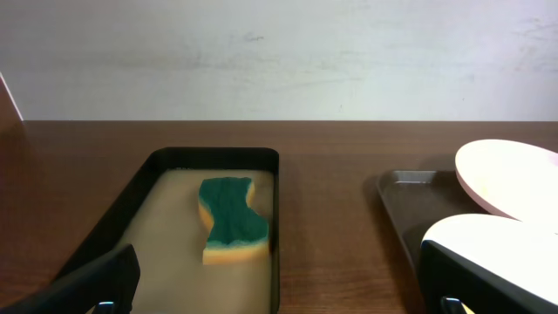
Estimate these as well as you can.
Would a leftward sideways sweep of the gripper, in the camera's view, be the direction that could clip the sponge? Yes.
If a marble started at the small black tray at (425,197) and rolled straight toward the left edge of the photo, would it cross the photo's centre line? Yes.
